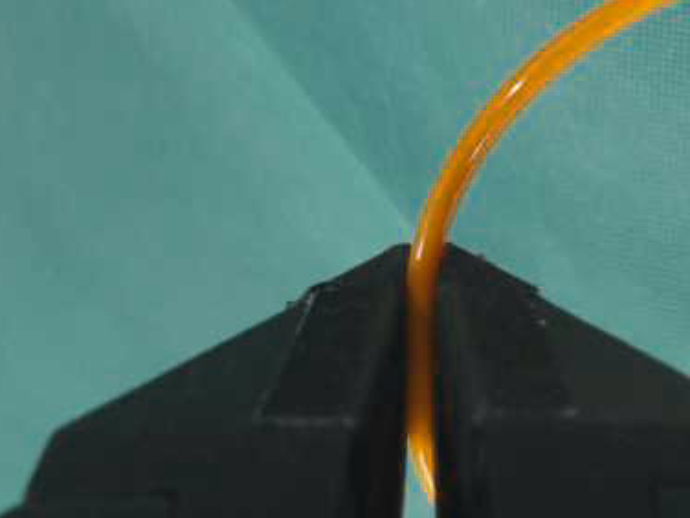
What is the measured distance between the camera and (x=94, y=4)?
29.5cm

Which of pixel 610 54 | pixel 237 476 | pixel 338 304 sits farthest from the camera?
pixel 610 54

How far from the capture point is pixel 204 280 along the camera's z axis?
1.003 ft

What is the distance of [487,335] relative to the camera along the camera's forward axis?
4.20 inches

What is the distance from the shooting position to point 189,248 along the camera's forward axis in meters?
0.305

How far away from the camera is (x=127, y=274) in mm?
313

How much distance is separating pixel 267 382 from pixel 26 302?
0.247m

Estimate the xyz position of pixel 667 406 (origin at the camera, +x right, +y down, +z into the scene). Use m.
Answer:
(0.024, 0.011, 0.086)

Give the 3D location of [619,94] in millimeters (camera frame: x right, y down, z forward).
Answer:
(60, -36, 258)

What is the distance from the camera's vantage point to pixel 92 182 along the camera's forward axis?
0.309 metres

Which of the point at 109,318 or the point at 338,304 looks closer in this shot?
the point at 338,304

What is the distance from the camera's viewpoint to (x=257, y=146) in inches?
11.44

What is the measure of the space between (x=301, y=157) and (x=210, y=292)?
0.148 ft

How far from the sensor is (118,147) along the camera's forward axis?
0.996 feet

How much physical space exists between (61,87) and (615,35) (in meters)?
0.139

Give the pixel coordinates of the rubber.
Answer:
(575, 33)

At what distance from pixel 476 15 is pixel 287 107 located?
0.051 meters

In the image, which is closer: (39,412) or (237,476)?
(237,476)
